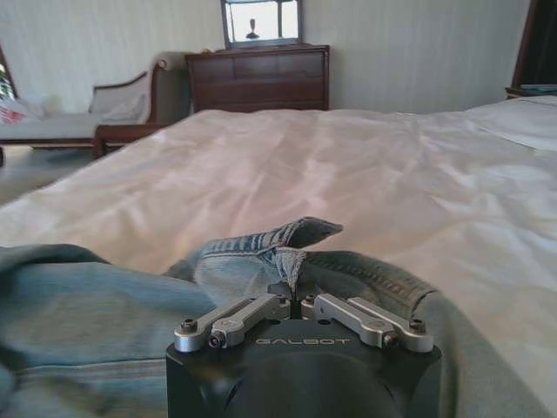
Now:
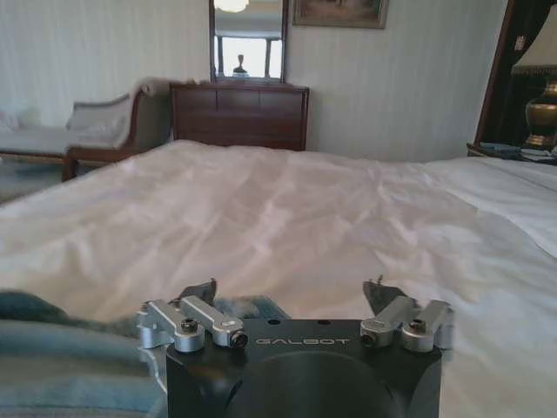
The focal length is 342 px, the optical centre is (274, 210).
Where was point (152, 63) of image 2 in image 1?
[165, 36]
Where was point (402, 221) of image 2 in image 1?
[454, 167]
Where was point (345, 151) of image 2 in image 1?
[369, 111]
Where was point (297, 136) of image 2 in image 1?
[319, 96]
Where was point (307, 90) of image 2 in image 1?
[327, 48]
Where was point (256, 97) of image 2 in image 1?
[274, 62]
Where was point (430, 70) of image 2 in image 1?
[459, 13]
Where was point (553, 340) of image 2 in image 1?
out of view
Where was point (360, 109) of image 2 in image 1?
[384, 63]
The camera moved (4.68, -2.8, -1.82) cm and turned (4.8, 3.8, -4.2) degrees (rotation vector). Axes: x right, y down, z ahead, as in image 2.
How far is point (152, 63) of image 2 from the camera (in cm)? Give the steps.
Match in image 1: (165, 36)
Lens distortion: small
Without the rotation = (165, 36) rotated by (-4.8, -3.8, 4.2) degrees = (156, 59)
Parallax in x = 156 − 152 = 4 px, too small to triangulate
Depth by eye ≈ 322.8 cm
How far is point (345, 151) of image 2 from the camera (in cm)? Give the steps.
Match in image 1: (369, 111)
Lens distortion: small
Without the rotation = (369, 111) rotated by (-4.8, -3.8, 4.2) degrees = (349, 149)
Parallax in x = 349 − 345 = 4 px, too small to triangulate
Depth by eye ≈ 332.3 cm
